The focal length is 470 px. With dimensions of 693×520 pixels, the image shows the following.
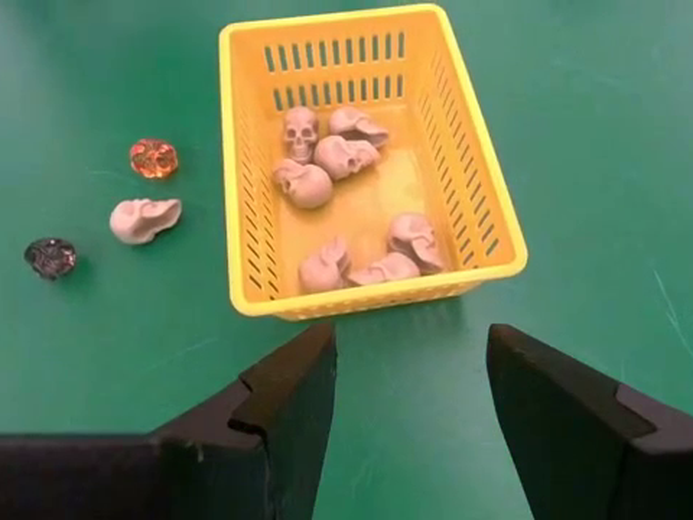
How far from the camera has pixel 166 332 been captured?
0.240 metres

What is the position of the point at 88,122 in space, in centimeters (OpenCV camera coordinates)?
(-15.6, -8.4, 29.2)

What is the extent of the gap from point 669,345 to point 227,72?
0.250 metres

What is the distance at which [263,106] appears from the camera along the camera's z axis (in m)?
0.258

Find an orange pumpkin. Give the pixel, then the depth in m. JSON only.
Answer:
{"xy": [152, 156], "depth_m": 0.257}

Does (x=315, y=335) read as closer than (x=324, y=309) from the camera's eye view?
Yes

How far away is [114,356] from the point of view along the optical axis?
0.778ft

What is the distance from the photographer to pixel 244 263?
0.182 meters

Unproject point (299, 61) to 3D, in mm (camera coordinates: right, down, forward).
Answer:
(-24, -105, 249)

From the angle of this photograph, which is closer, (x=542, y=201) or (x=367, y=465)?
(x=367, y=465)

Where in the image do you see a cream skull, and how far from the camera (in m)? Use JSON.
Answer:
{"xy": [143, 218], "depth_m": 0.237}

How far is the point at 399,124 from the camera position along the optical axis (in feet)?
0.886

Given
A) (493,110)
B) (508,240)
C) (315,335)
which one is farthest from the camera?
(493,110)

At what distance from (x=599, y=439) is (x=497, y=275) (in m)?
0.122

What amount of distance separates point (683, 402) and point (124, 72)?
36.9 cm

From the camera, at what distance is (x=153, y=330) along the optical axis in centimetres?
24.1

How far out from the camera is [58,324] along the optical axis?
0.800 feet

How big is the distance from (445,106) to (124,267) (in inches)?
7.27

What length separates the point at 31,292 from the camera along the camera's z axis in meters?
0.250
